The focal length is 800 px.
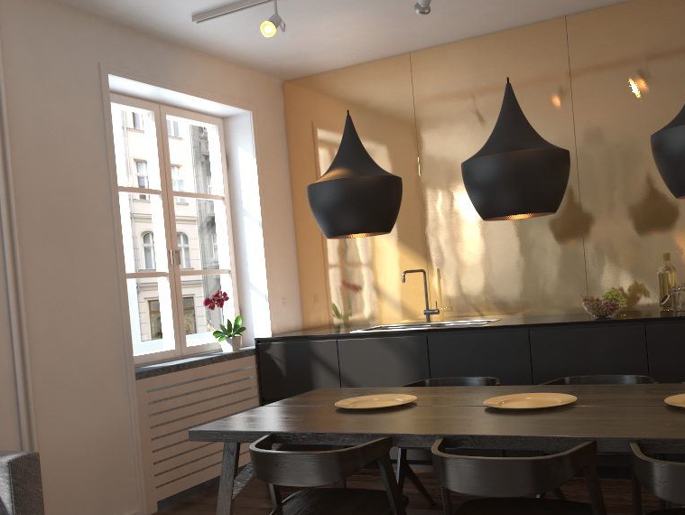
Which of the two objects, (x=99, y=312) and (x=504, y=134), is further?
(x=99, y=312)

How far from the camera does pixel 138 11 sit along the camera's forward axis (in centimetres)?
442

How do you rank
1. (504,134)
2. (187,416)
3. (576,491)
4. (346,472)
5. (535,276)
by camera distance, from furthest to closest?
(535,276) → (187,416) → (576,491) → (504,134) → (346,472)

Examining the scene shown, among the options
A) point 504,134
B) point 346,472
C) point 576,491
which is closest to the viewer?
point 346,472

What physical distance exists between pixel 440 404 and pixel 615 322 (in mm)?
1563

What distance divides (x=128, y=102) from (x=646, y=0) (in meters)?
3.22

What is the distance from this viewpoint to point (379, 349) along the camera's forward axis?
5051 mm

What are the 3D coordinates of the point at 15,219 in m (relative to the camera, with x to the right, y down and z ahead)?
(-1.56, -0.18, 3.79)

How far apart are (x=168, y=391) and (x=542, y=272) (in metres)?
2.52

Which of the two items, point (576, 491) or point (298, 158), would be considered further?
point (298, 158)

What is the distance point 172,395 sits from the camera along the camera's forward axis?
4.70m

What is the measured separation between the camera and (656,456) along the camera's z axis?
430 centimetres

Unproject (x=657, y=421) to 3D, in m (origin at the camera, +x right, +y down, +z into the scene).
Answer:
(1.02, 0.53, 2.60)

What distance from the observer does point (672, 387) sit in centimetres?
326

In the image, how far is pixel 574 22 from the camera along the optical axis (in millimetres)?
5177

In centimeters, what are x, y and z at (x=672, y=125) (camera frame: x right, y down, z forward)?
(111, -44, 274)

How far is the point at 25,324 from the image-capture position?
3772 mm

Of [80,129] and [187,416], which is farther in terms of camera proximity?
[187,416]

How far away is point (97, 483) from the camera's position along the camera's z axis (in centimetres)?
412

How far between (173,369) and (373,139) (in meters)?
2.24

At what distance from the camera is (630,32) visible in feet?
16.5

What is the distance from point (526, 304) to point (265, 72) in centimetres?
250

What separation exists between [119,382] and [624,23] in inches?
146
